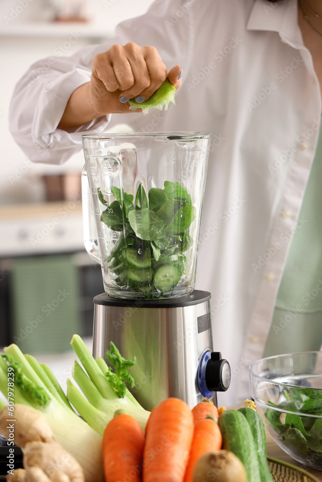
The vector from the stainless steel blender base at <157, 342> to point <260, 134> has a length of 56 cm.
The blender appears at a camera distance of 91 cm.
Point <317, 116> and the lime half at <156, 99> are 46 cm apart.
